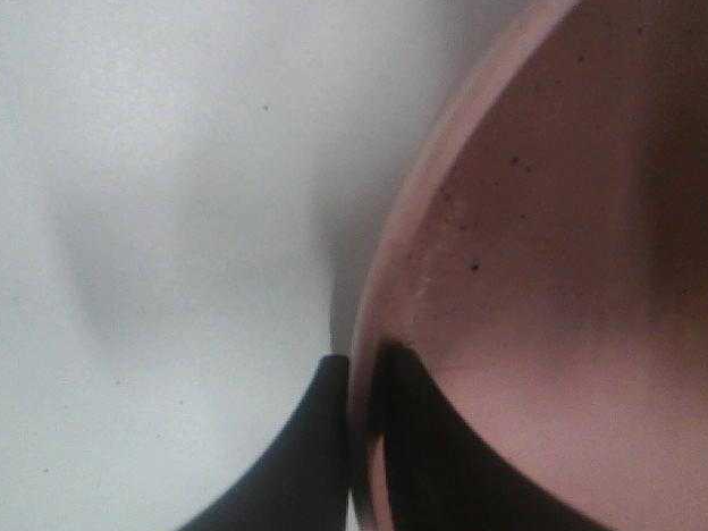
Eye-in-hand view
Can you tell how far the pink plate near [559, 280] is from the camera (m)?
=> 0.122 m.
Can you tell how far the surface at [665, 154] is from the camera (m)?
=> 0.113 m.
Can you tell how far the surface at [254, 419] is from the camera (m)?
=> 0.137 m.
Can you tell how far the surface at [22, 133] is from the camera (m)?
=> 0.103 m.
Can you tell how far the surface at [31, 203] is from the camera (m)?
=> 0.109 m.
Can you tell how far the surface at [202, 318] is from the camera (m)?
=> 0.123 m.
